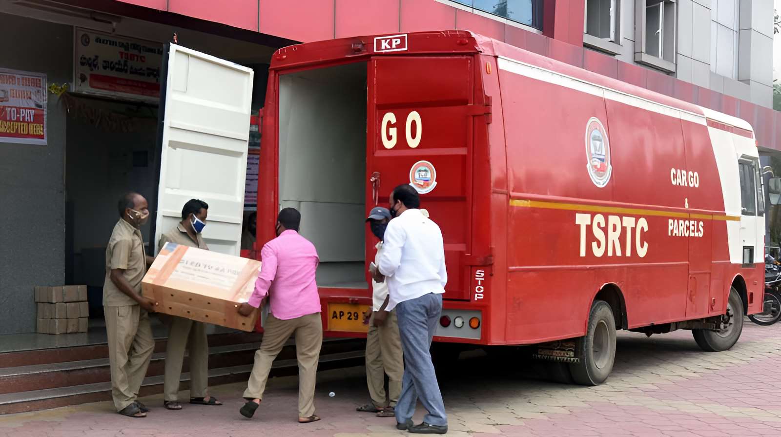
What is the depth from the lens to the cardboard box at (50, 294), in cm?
920.3
